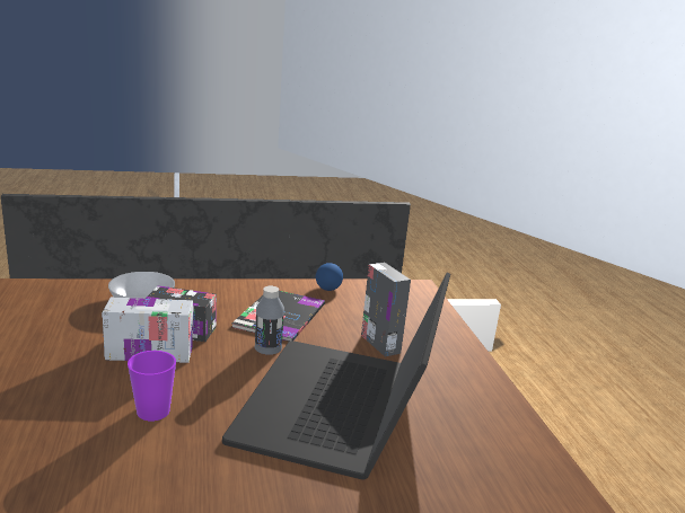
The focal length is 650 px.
the bowl at (x=138, y=284) camera distance: 146.9 centimetres
the box at (x=385, y=308) depth estimate: 128.8 centimetres
point (x=381, y=405) camera distance: 112.9 centimetres
the laptop at (x=333, y=403) distance from viewpoint: 112.0 centimetres
